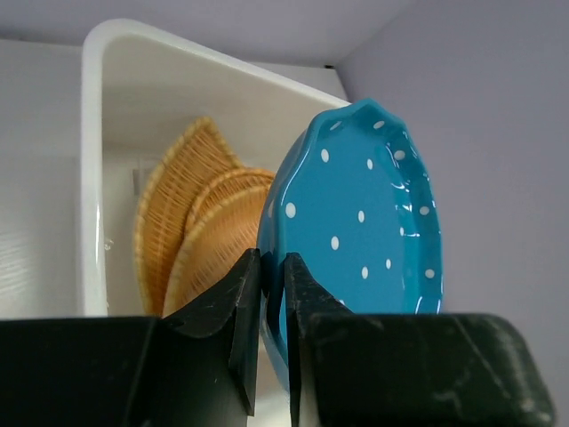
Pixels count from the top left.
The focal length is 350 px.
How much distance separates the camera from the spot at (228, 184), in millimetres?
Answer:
About 364 millimetres.
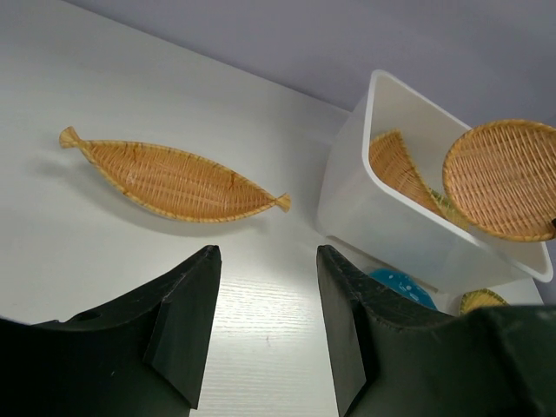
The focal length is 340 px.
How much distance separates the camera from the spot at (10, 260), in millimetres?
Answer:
About 345 millimetres.
